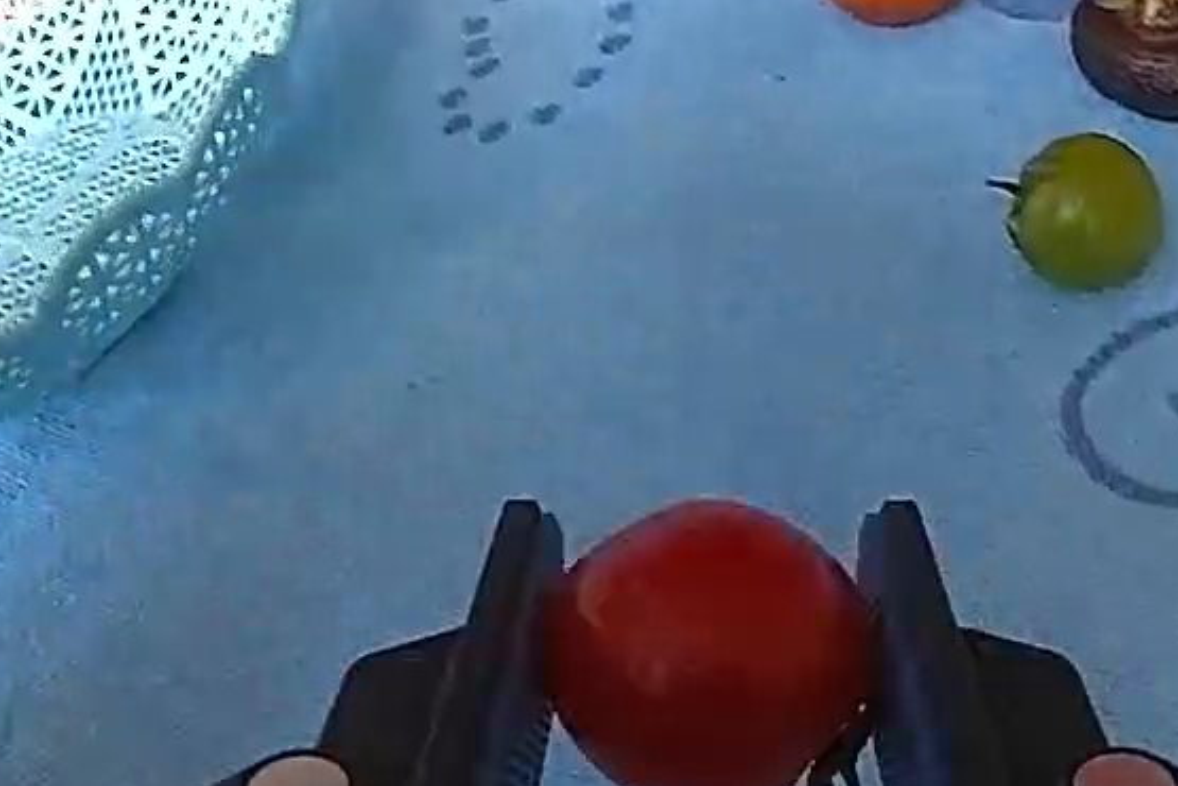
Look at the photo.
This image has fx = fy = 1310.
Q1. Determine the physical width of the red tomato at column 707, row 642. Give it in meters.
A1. Around 0.027 meters across.

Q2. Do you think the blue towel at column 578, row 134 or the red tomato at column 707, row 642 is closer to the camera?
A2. Going with the red tomato.

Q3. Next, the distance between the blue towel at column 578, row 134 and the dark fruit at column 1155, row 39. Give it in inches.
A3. I'd say 5.2 inches.

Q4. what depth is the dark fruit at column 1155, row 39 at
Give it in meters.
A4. It's about 0.264 meters away.

